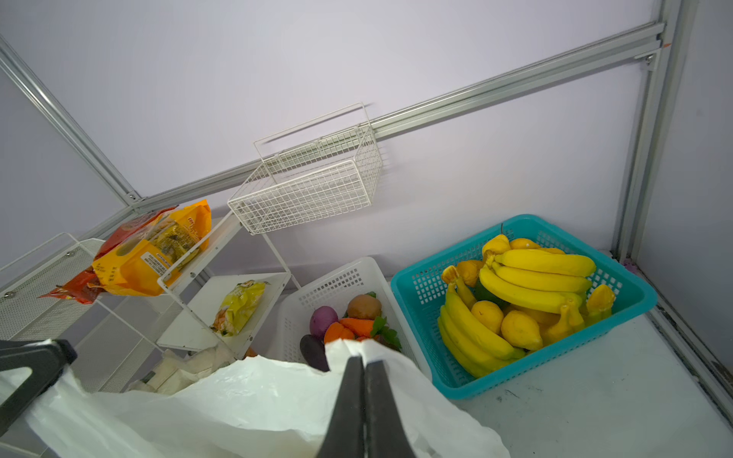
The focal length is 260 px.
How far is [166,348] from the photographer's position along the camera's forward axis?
0.613 meters

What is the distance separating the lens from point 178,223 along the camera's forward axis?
0.436 meters

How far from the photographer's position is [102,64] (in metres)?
0.544

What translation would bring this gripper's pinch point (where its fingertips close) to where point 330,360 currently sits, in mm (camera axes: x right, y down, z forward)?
(-12, 4, 14)

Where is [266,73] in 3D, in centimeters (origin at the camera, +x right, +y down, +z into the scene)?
(-18.3, -26.5, 49.1)

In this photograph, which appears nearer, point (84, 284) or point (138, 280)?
point (138, 280)

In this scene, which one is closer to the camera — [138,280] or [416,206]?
[138,280]

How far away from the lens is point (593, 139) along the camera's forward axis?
46.8 cm

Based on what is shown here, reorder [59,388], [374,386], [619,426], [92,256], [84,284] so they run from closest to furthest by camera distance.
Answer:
1. [374,386]
2. [59,388]
3. [619,426]
4. [84,284]
5. [92,256]

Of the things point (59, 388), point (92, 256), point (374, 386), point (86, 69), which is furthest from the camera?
point (92, 256)

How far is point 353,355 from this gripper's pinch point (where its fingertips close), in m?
0.007

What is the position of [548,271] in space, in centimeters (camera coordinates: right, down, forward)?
(30.9, 7.7, 42.4)

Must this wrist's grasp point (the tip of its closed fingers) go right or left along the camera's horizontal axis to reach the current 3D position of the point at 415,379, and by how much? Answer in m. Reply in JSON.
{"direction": "right", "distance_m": 0.020}

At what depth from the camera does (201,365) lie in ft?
1.301

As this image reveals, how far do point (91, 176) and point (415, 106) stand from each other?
2.801 feet

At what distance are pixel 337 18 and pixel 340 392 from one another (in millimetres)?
504

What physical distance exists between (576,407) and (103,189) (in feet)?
3.727

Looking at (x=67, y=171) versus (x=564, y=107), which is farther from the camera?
(x=67, y=171)

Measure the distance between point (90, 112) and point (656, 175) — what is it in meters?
1.192

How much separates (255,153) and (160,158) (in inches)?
10.83

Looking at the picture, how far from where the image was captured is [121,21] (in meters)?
0.489

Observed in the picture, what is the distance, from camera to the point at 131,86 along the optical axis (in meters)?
0.559

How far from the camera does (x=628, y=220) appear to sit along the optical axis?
1.688 feet

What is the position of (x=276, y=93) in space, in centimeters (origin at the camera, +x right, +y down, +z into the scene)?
(-17.0, -23.8, 50.9)

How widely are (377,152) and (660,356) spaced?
551mm

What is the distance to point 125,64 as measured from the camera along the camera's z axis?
0.535 meters

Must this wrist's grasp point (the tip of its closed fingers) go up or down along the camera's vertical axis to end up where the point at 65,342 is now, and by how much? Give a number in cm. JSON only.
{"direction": "down", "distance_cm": 2.4}
